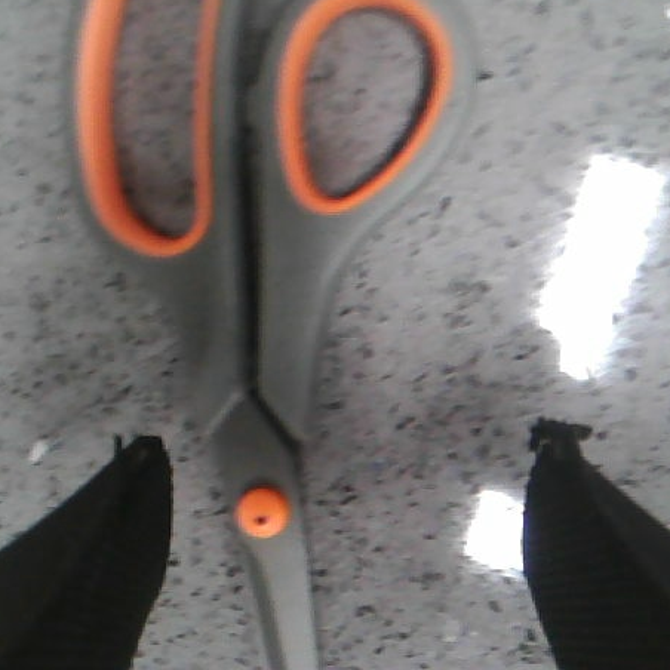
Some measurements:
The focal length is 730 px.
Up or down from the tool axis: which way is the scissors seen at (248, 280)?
up
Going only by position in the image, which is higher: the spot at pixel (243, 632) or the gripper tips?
the gripper tips
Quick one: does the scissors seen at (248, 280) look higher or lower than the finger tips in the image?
higher
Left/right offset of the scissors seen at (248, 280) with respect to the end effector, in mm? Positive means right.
-19
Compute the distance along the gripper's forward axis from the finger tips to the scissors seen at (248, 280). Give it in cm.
3.7
